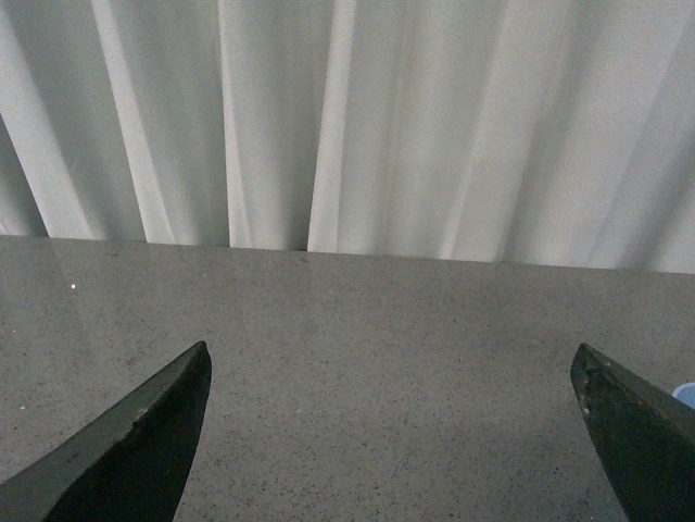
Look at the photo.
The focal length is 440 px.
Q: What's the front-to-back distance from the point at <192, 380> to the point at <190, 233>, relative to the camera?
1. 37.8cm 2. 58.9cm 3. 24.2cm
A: 2
